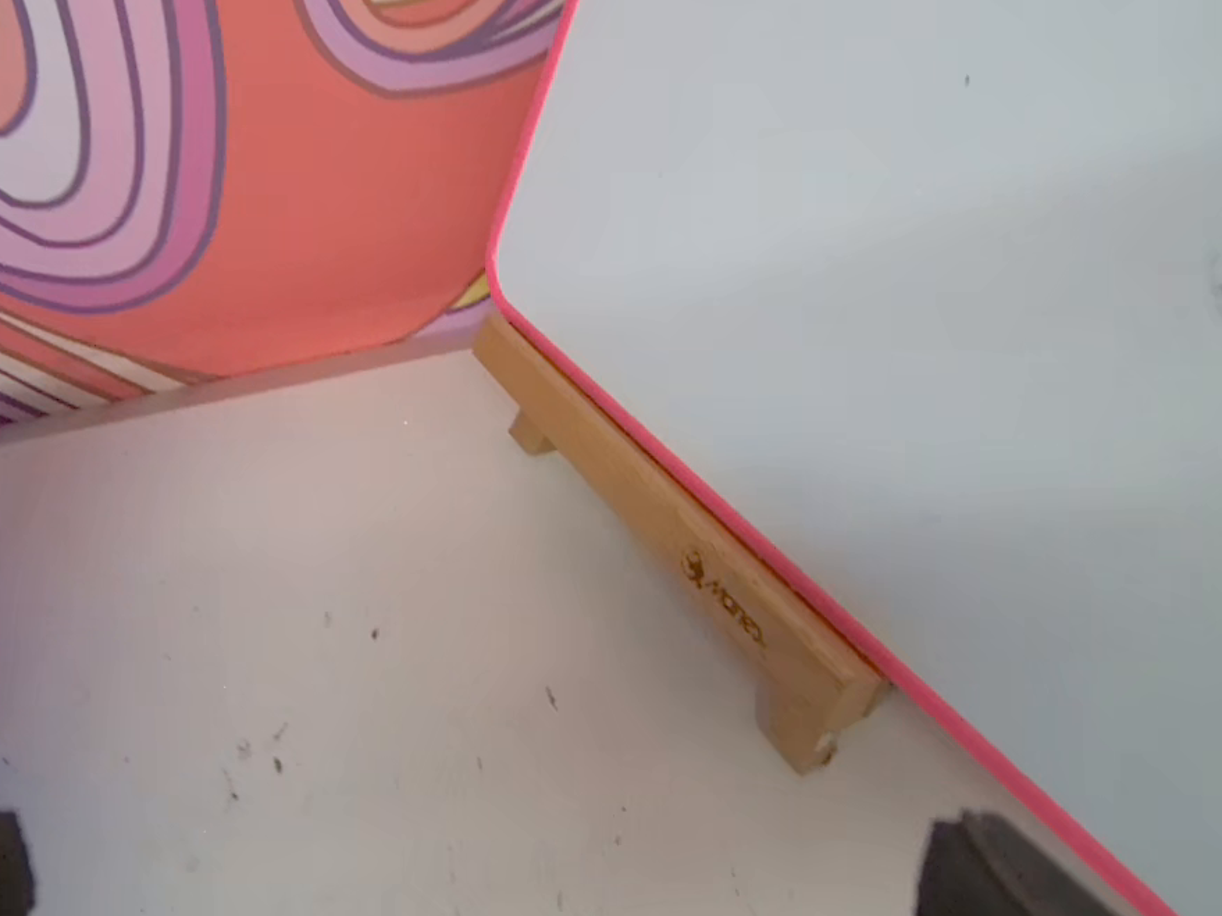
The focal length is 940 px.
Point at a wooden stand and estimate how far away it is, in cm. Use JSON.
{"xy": [818, 683], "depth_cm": 25.6}
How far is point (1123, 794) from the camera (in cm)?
21.6
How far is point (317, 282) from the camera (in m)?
0.49
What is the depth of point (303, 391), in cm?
45.7
